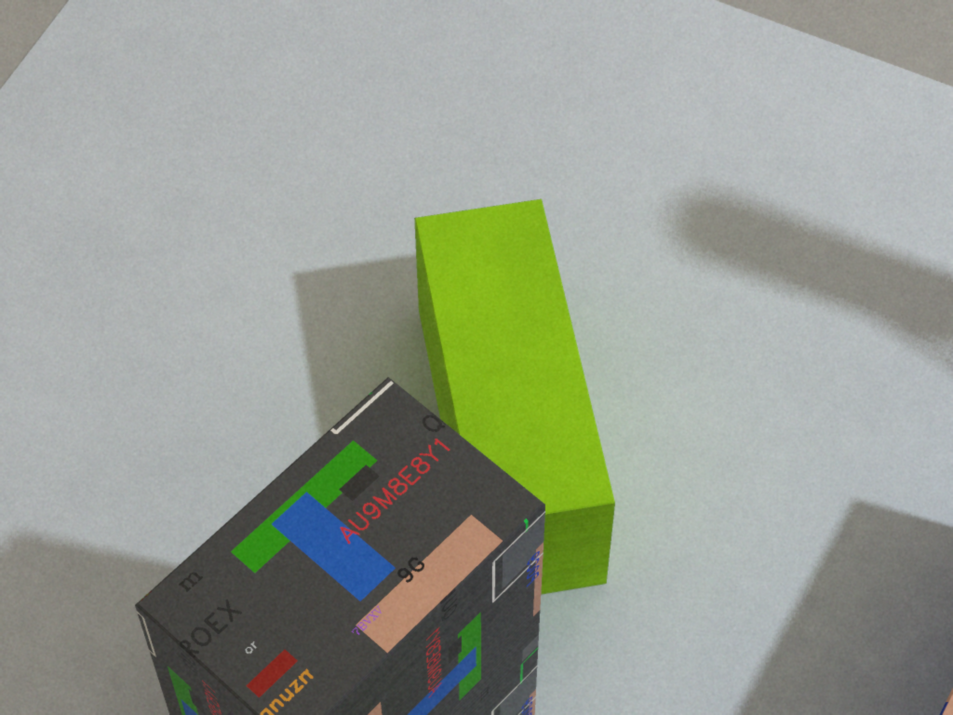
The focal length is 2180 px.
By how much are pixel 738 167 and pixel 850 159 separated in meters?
0.045

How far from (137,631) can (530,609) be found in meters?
0.174

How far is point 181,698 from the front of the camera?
0.633 meters

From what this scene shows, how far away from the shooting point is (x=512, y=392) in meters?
0.748

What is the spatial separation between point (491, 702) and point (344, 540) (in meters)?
0.112

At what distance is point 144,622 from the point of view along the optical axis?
601 mm

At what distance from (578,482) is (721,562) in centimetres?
8.2

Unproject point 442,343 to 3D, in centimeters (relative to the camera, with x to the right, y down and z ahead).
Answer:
(-1.2, -0.5, 75.9)

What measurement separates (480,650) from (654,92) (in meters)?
0.323

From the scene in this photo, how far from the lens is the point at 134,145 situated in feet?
2.894

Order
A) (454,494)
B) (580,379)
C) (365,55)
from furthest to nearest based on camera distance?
(365,55), (580,379), (454,494)

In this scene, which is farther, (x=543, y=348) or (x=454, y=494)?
(x=543, y=348)

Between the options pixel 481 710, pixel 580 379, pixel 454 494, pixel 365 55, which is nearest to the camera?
pixel 454 494

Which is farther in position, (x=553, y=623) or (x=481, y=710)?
(x=553, y=623)

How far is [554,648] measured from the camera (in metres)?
0.766

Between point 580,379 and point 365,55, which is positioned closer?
point 580,379

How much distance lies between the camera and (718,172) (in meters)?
0.874

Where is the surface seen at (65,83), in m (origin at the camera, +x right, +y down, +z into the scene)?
(-0.169, -0.113, 0.899)

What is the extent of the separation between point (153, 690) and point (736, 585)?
0.209m

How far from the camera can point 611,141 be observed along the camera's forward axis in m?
0.882

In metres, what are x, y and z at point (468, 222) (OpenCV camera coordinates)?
(-0.003, -0.049, 0.786)

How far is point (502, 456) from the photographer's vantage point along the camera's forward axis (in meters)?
0.735

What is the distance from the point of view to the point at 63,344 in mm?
833
